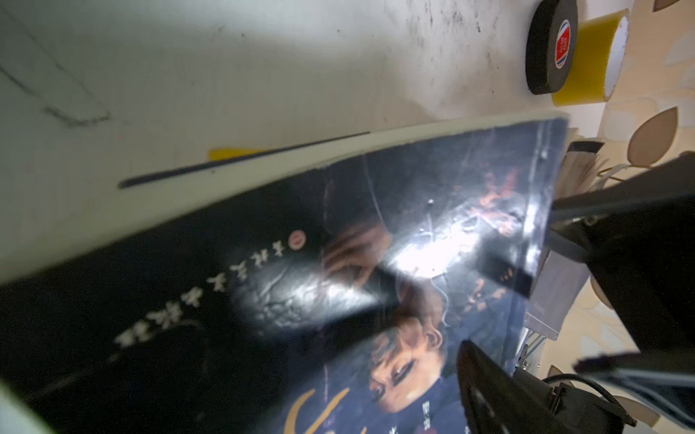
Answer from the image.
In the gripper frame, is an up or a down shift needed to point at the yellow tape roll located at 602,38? up
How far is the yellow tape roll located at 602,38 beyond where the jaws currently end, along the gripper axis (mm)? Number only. 258
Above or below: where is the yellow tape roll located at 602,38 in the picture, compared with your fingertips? above
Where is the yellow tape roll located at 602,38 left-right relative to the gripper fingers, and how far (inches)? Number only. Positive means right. 11.1
